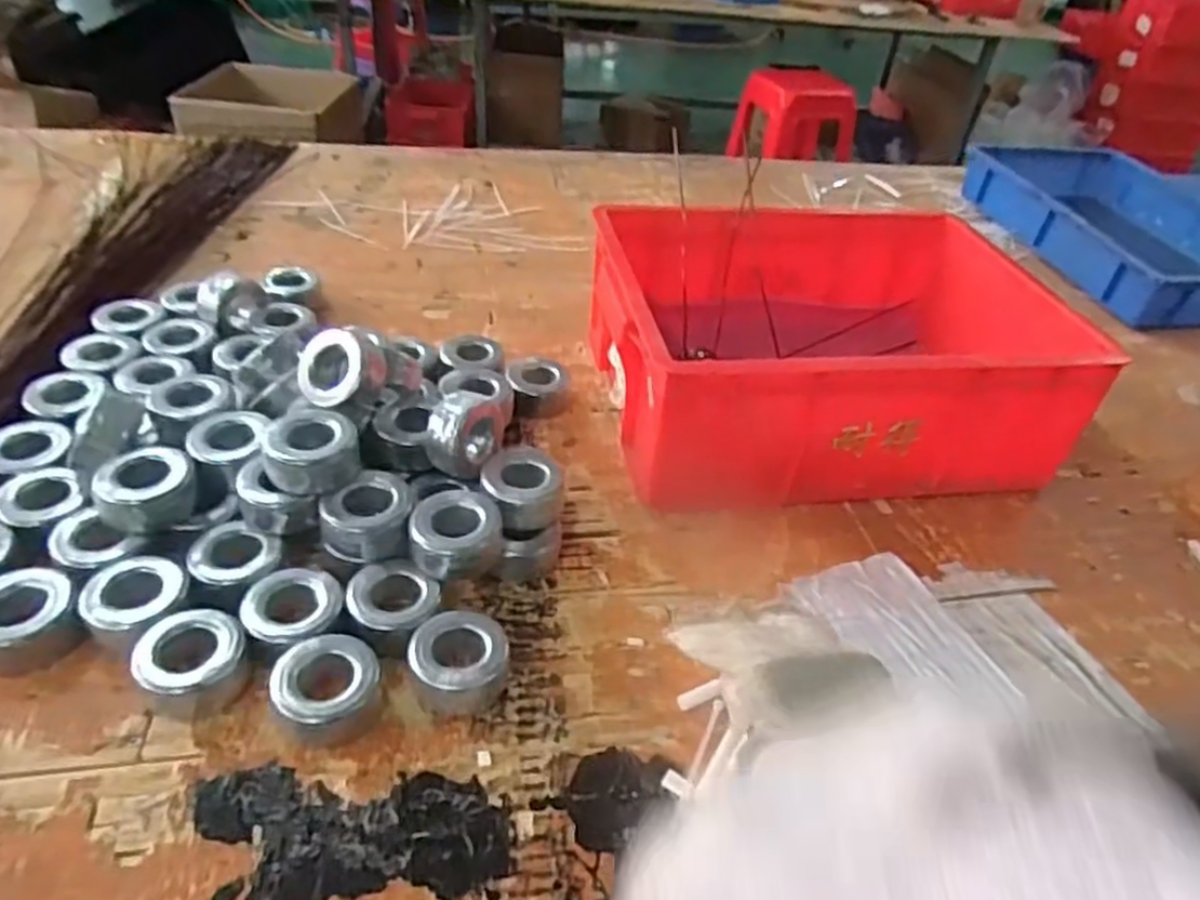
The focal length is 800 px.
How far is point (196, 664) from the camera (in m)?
0.47
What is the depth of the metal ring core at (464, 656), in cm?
51.1
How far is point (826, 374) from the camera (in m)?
0.69
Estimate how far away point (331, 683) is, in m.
0.48
